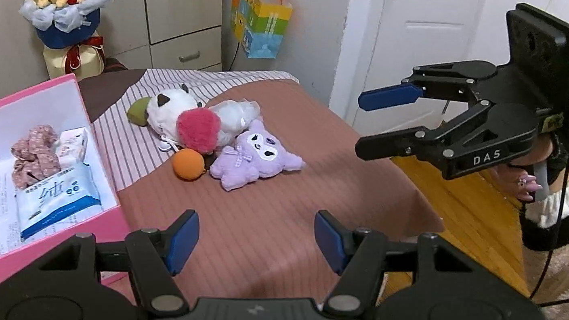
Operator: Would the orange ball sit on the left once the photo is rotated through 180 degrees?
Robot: no
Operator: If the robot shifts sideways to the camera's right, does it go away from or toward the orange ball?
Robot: away from
